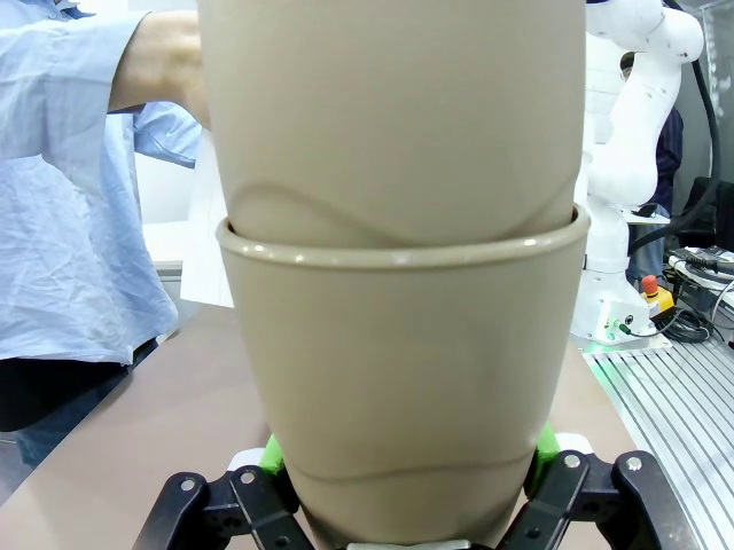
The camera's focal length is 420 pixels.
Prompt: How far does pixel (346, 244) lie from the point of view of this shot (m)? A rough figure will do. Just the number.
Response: 0.06

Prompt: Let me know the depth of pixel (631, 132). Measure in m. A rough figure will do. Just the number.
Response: 0.60

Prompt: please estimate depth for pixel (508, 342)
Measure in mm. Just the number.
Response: 66

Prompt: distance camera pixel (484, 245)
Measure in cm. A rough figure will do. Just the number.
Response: 6

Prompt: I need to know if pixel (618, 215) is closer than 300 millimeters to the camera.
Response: no

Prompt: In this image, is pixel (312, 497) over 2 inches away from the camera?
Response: yes

